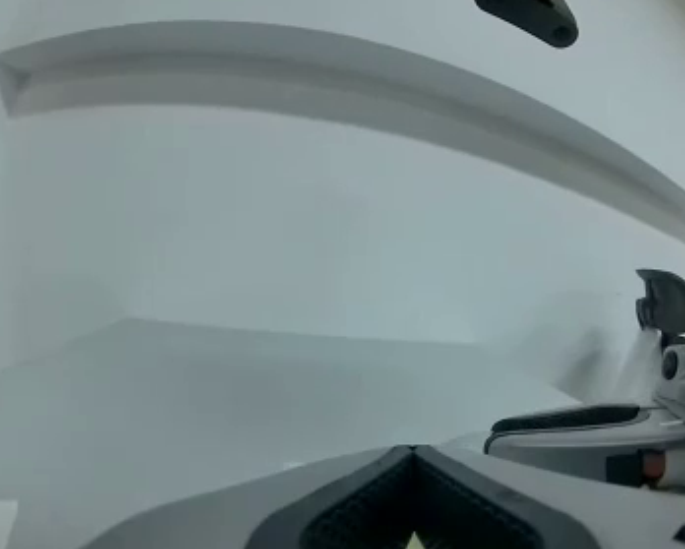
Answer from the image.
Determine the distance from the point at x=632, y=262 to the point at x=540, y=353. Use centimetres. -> I'd say 62.7 cm.
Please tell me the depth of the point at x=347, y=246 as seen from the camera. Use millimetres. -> Close to 824 mm.
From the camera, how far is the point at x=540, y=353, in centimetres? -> Close to 87.7 cm.
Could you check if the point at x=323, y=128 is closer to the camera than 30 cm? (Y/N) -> N.
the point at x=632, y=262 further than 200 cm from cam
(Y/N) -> N.
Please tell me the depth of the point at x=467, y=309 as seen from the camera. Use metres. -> The camera is 0.852 m from the point at x=467, y=309.
